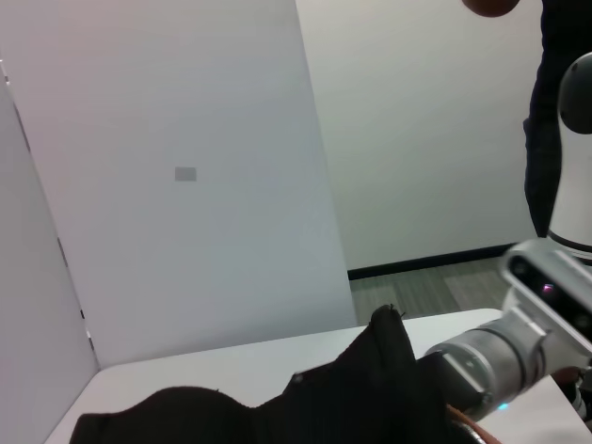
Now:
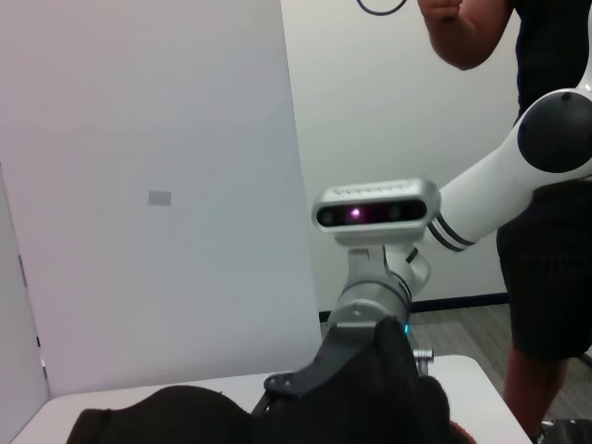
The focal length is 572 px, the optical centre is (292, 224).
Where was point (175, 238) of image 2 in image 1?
[203, 212]
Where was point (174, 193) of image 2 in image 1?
[199, 168]
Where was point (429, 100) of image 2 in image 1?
[451, 47]
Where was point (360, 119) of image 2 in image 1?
[381, 74]
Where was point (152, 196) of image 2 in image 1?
[177, 172]
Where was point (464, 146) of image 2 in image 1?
[490, 93]
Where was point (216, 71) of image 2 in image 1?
[230, 44]
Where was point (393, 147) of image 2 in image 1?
[417, 99]
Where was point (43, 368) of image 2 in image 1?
[89, 339]
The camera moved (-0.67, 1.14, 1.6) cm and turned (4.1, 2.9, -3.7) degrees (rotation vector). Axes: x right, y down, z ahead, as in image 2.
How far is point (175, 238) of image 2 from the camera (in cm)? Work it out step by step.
Match in image 1: (203, 212)
Lens distortion: small
Corrected for the turn = (203, 212) rotated by (-4.1, -2.9, 3.7) degrees = (173, 246)
Disparity in y = 246 - 238 = 8 px, too small to triangulate
Depth by eye ≈ 79.3 cm
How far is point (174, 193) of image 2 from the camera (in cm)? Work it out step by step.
Match in image 1: (199, 168)
Lens distortion: small
Corrected for the turn = (199, 168) rotated by (-4.1, -2.9, 3.7) degrees = (172, 202)
Disparity in y = 202 - 193 = 9 px, too small to triangulate
Depth by eye ≈ 78.2 cm
